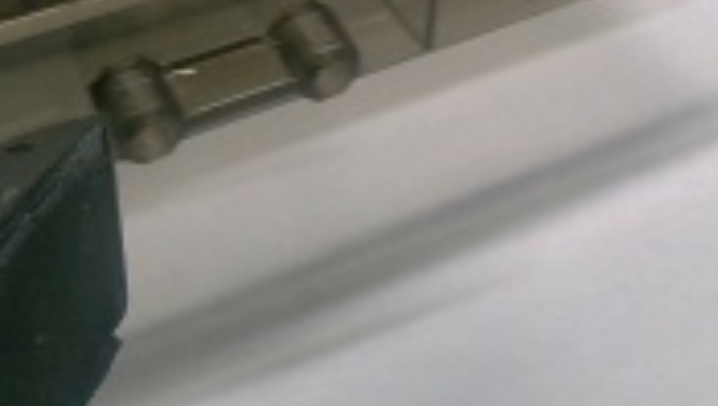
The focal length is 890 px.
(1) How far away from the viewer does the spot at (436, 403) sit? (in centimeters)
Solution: 13.9
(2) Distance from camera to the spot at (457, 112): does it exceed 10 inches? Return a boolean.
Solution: false
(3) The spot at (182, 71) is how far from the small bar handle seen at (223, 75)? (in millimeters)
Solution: 5
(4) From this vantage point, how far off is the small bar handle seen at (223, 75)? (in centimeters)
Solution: 11.8
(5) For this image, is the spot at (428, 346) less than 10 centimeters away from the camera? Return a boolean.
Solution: false
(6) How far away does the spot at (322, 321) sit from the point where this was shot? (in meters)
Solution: 0.148
